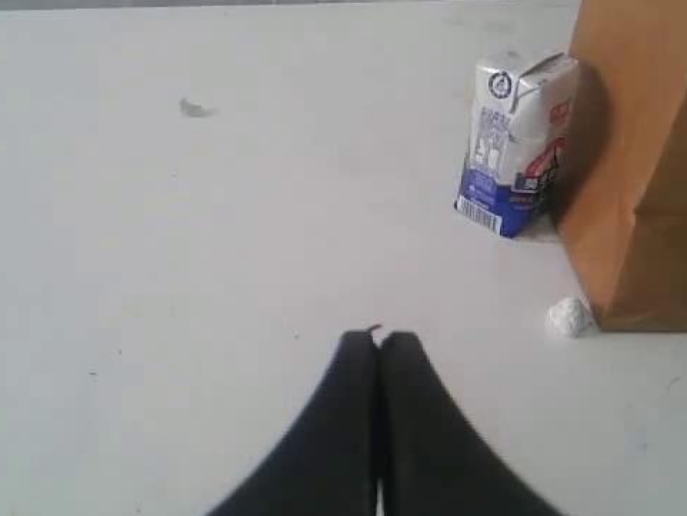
Input: Give me the depth of pixel <606, 96>.
Output: About 34.4 centimeters
Input: So how far away from us is pixel <240, 230> in this picture?
Output: About 40.9 centimeters
Input: Does pixel <233, 472> lie beyond 50 centimeters of the camera? Write 1 for yes and 0 for no.
Output: 0
Input: Of pixel <129, 335> and pixel <662, 29>, which is a longer way from the camera?
Output: Pixel <129, 335>
Input: Using depth, how far is pixel <233, 472> from pixel <662, 29>?
Output: About 25.0 centimeters
Input: Could you estimate how far pixel <40, 368> is from the camera?
Output: About 32.5 centimeters
Input: Estimate, in the real 3D scene, the distance from pixel <40, 368> to pixel <606, 96>.
Output: About 29.6 centimeters
Input: Depth to pixel <424, 336>, please.
Output: About 34.9 centimeters
